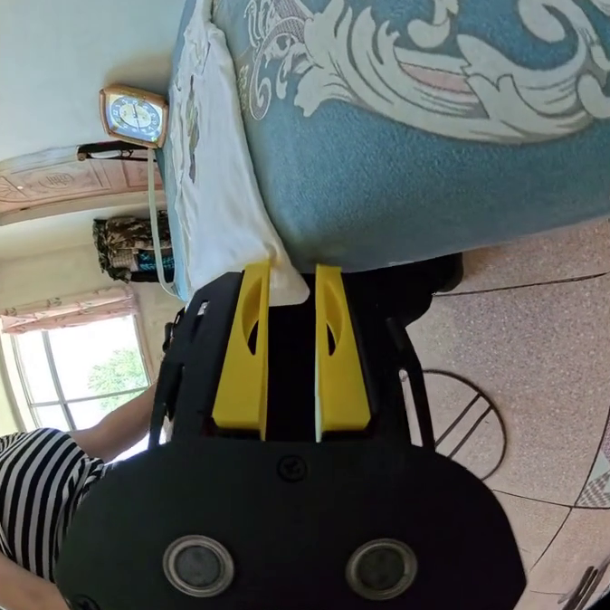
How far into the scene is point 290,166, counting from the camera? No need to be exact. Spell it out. Fifteen centimetres.
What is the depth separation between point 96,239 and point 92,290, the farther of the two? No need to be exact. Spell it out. Fifty-five centimetres.
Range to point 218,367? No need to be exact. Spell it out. Seven centimetres.
